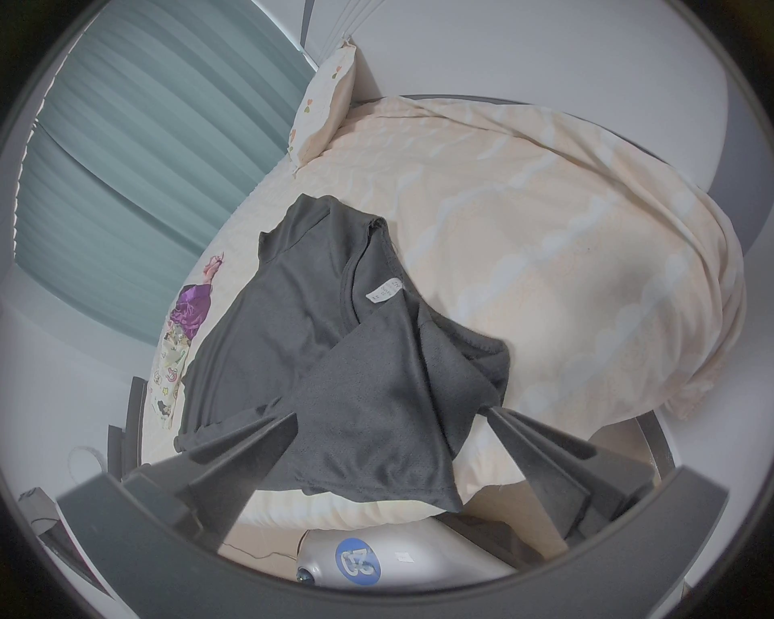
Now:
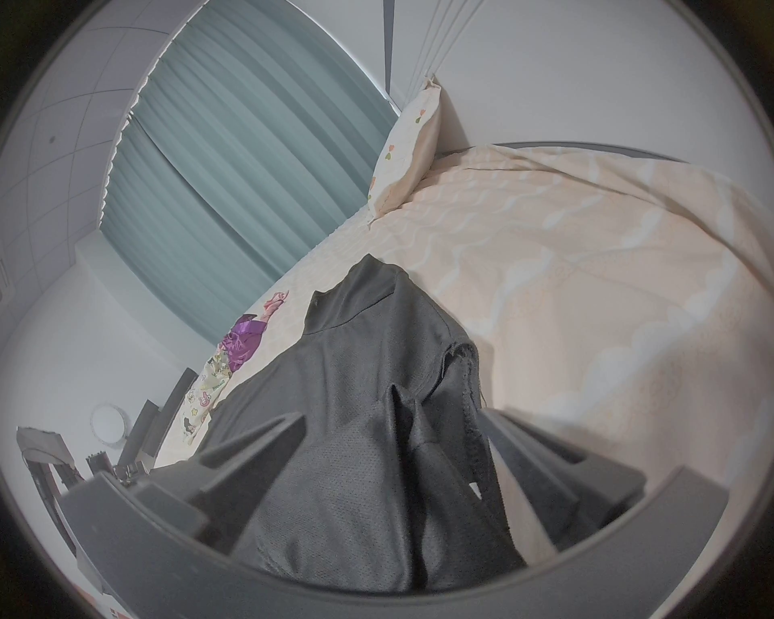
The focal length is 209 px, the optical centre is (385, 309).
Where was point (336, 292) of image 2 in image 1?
[280, 228]
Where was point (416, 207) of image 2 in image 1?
[336, 153]
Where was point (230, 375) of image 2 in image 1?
[189, 343]
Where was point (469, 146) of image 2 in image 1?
[381, 97]
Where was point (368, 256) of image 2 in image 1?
[302, 196]
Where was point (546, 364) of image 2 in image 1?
[420, 217]
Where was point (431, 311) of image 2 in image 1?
[357, 215]
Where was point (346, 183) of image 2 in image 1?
[260, 139]
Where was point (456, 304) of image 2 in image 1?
[373, 208]
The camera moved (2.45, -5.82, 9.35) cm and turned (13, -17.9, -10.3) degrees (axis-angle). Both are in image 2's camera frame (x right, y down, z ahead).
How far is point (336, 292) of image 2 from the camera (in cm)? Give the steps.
Same point in image 1: (280, 228)
Lens distortion: too large to triangulate
Depth by eye ≈ 33.3 cm
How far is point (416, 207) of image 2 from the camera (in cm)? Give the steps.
Same point in image 1: (336, 153)
Lens distortion: too large to triangulate
Depth by eye ≈ 42.3 cm
